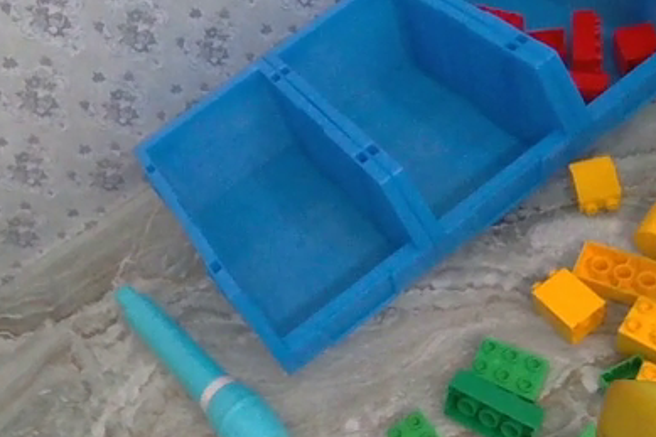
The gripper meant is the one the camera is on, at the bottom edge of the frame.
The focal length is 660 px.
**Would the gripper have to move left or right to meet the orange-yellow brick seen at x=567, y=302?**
right

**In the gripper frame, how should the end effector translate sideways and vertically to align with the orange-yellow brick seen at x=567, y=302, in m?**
0.221 to the right and 0.218 down

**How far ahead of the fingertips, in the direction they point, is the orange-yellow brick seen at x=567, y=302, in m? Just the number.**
0.323

